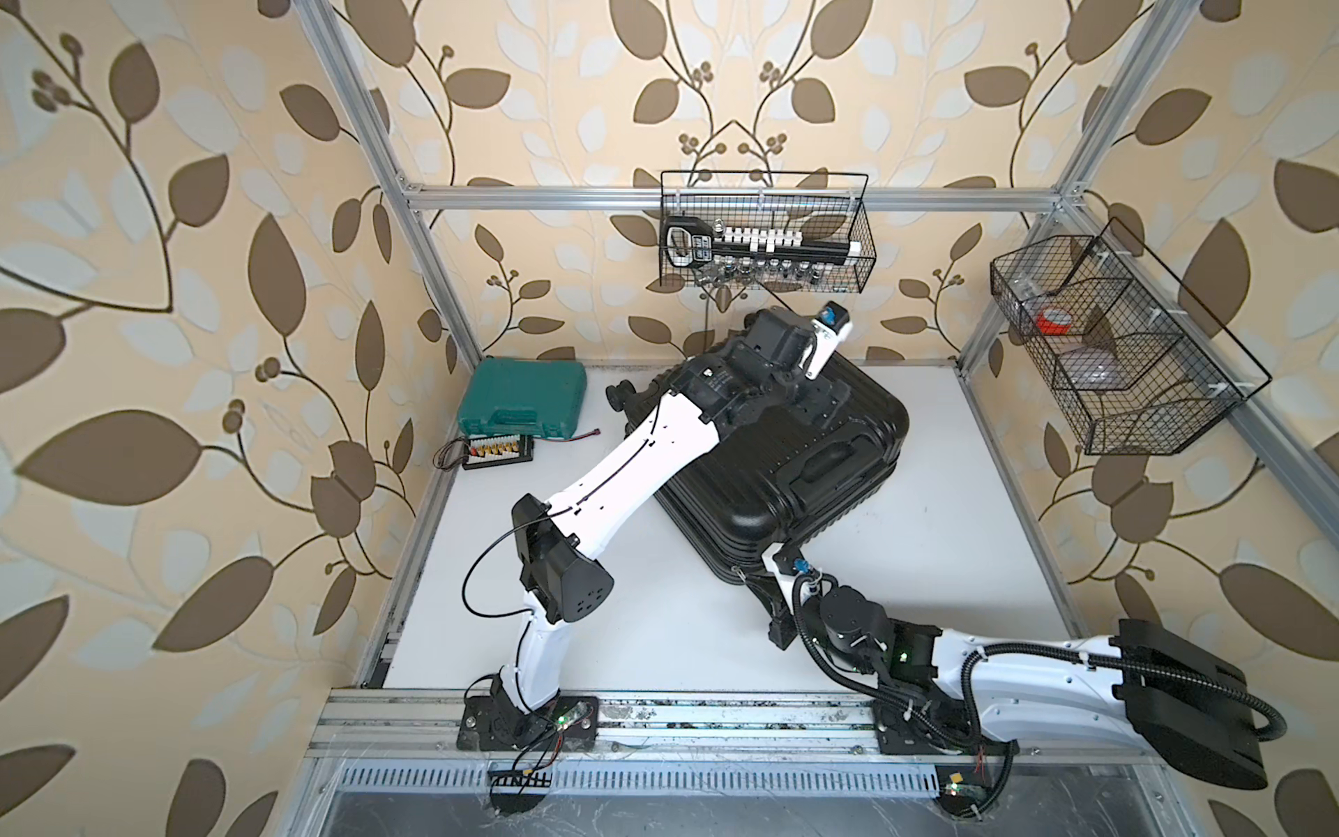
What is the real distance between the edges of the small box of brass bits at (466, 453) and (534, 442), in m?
0.138
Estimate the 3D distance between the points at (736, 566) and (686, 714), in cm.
22.8
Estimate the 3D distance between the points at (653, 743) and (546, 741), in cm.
15.3
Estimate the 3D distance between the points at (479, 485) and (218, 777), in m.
0.537
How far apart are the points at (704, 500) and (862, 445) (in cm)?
27.7
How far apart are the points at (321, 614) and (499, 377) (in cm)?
57.6
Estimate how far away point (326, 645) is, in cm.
77.1
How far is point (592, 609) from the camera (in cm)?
54.3
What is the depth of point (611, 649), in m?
0.914
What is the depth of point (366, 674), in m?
0.851
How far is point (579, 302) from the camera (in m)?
1.145
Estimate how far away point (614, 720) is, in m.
0.767
